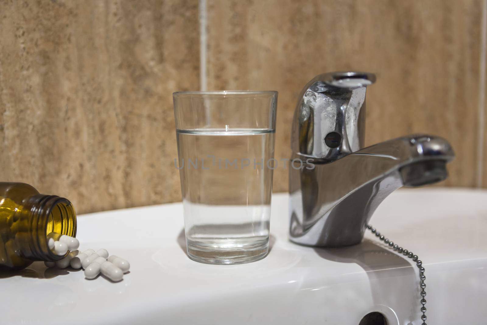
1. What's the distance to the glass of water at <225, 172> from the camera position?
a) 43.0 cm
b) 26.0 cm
a
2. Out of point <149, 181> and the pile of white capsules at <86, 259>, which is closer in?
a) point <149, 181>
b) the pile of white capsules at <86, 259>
b
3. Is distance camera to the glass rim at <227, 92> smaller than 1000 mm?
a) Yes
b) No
a
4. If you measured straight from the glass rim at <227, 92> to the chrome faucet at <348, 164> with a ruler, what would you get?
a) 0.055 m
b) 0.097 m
b
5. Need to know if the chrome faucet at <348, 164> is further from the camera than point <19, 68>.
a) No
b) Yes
a
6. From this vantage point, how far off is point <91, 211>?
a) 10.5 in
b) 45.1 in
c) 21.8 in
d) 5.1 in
c
